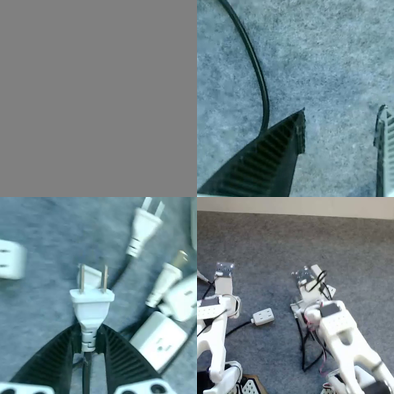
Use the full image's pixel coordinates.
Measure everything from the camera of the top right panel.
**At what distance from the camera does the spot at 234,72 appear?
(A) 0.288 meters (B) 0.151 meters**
(B) 0.151 meters

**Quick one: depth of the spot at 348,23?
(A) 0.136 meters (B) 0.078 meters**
(A) 0.136 meters

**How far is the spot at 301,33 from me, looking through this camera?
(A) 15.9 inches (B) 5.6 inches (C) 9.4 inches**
(B) 5.6 inches

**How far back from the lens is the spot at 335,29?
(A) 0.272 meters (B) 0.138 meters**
(B) 0.138 meters

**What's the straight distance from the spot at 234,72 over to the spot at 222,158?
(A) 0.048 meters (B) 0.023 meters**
(A) 0.048 meters

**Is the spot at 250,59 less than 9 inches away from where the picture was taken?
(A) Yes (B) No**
(A) Yes

